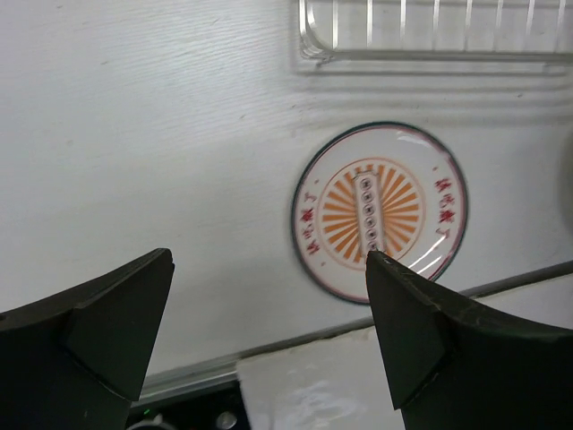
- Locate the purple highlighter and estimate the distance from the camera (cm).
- I can't tell, because I don't see any purple highlighter.
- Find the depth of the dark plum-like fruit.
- There isn't a dark plum-like fruit in this view.
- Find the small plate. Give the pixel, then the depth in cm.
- (379, 211), 35.4 cm
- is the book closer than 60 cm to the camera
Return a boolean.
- I can't spot any book.
